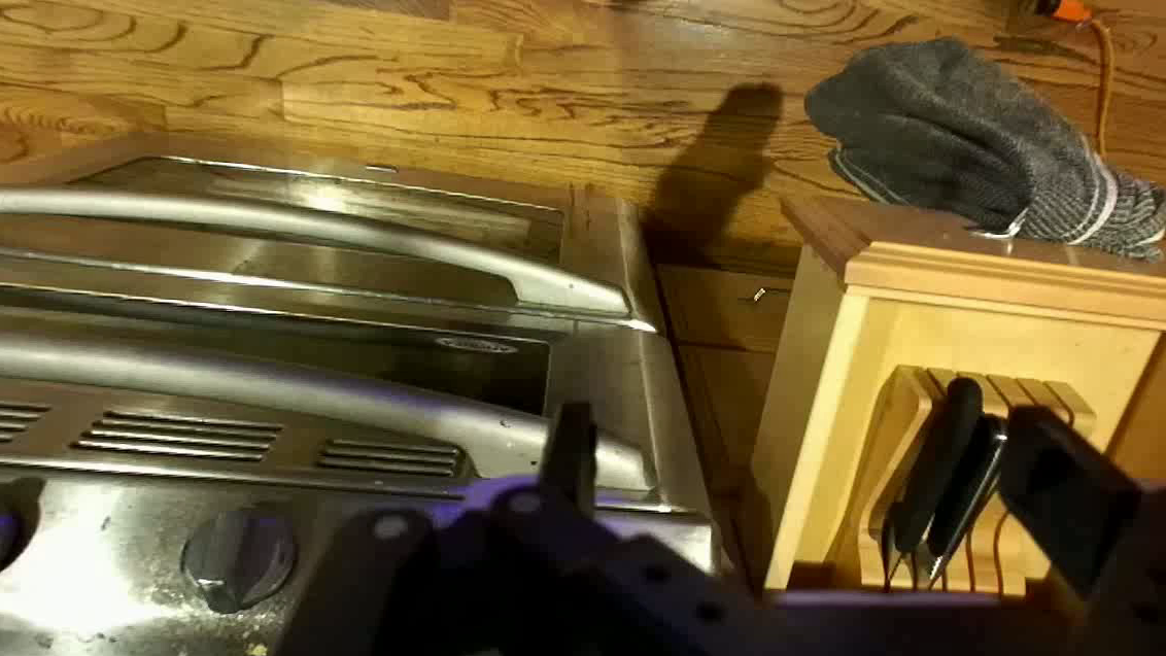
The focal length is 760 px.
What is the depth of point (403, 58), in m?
1.139
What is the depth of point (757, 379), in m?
0.844
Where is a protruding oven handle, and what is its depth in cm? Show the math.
Pixel: (547, 286)
Edges: (13, 186), (619, 289)
Size in the image = √((619 − 13)² + (289 − 186)²) = 615 px
Actual size ≈ 55.4 cm
Distance = focal length × actual size ÷ size in the image = 760 × 55.4 ÷ 615 = 68.5 cm
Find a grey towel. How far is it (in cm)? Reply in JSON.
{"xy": [955, 142], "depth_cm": 53.3}
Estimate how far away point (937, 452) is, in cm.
50.5
